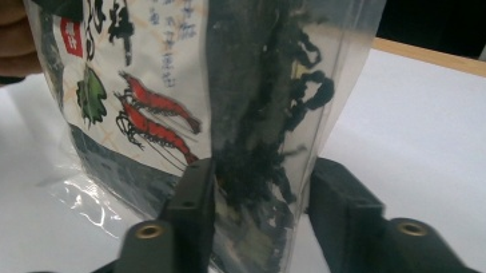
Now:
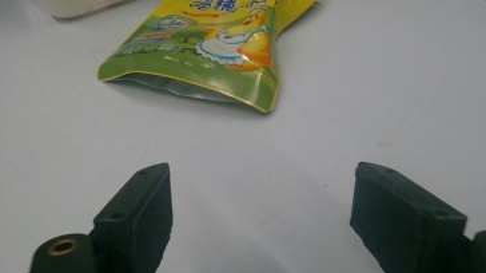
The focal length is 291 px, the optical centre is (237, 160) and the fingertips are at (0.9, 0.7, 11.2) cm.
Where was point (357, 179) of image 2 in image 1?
[323, 252]
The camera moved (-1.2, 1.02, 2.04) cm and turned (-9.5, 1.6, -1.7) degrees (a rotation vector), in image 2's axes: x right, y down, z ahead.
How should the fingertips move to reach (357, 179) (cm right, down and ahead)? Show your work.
Match in image 1: (323, 252)
Lens distortion: small
With the camera's turn undone = (323, 252) rotated by (9.5, -1.6, 1.7) degrees = (309, 203)
Parallax in x = 309 − 357 = -48 px
Pixels from centre = 309 − 237 = 72 px
Depth = (focal length × move right − pixels from centre × move ahead) ÷ parallax = (291 × (-1.2) − 72 × 2.04) ÷ (-48) = (-349.2 − 146.88) ÷ (-48) = -496.08 ÷ (-48) = 10.3 cm
Right of the camera = (x − centre x) × depth ÷ focal length = (357 − 237) × 10.3 ÷ 291 = 4.2 cm
Down from the camera = (y − centre y) × depth ÷ focal length = (179 − 160) × 10.3 ÷ 291 = 0.7 cm
Offset = (right, down, depth) − fingertips = (4.2, 0.7, 10.3) − (0.9, 0.7, 11.2) = (3.3, 0.0, -0.9) cm
Between the fingers? maybe
